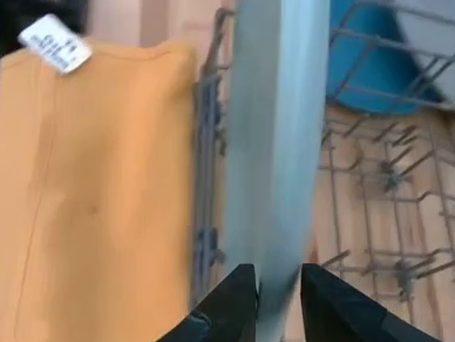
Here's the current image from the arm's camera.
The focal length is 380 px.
1. How far are the pincers' tips from the blue plate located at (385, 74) in centimetres? Format: JSON
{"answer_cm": 41.5}
